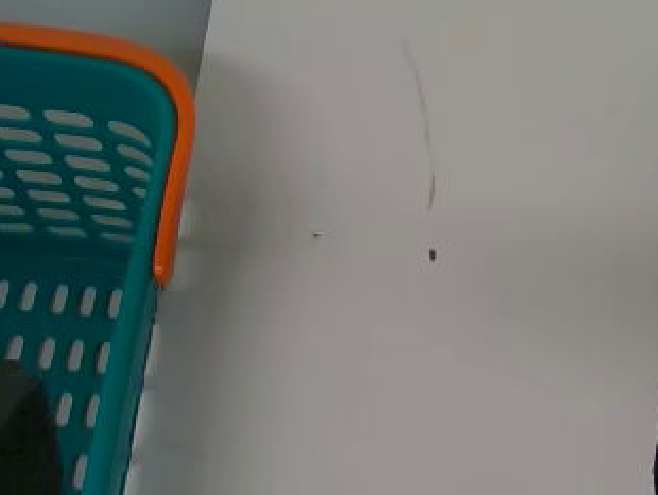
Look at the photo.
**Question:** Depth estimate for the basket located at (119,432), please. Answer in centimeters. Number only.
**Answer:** 33.6

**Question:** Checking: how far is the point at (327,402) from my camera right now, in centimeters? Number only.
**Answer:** 37.7

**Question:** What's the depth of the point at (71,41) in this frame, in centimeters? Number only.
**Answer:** 40.4

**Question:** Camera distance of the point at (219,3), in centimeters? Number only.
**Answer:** 48.1

